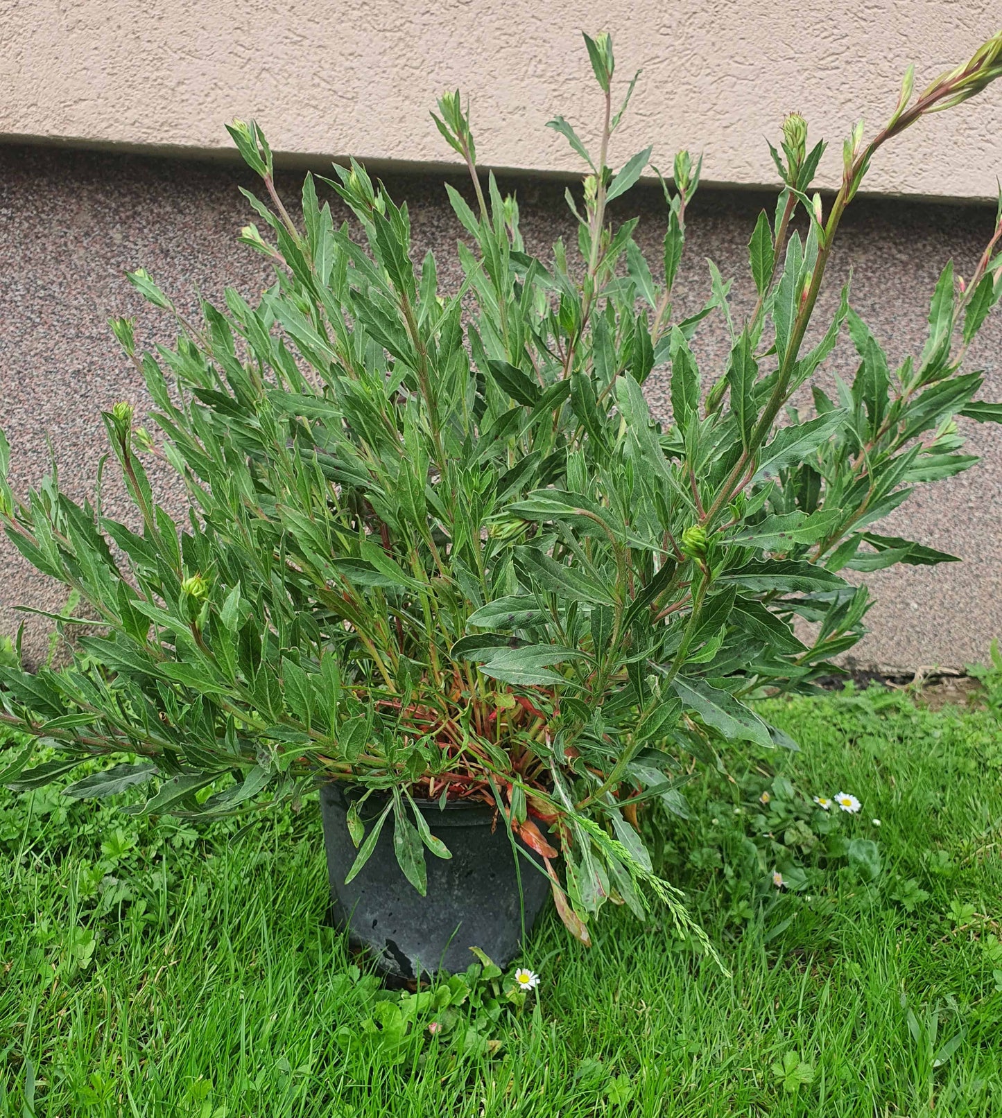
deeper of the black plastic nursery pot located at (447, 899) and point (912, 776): point (912, 776)
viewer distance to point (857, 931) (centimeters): 137.6
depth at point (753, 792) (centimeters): 165.1
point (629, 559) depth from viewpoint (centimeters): 103.0
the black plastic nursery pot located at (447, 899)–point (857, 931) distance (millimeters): 399
